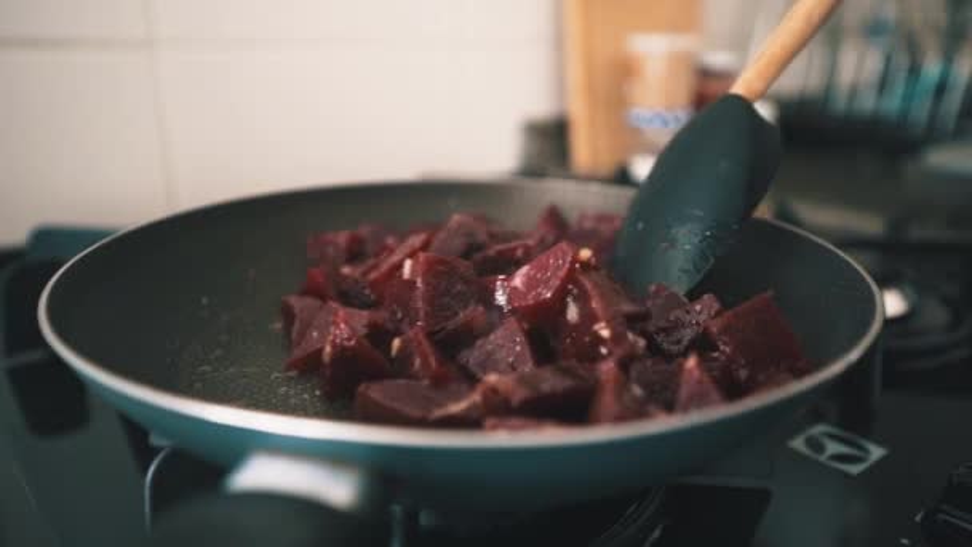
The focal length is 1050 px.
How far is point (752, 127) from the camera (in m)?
0.429
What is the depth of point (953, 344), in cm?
47.3
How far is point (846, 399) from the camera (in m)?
0.439
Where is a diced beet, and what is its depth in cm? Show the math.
Pixel: (416, 403)
Opposite edges: (355, 400), (480, 410)
Size in pixels = sqrt((480 - 355)^2 + (410 - 400)^2) = 125 px
True size ≈ 3.8 cm
Depth = focal length * true size / size in pixels = 1050 * 3.8 / 125 = 31.9 cm
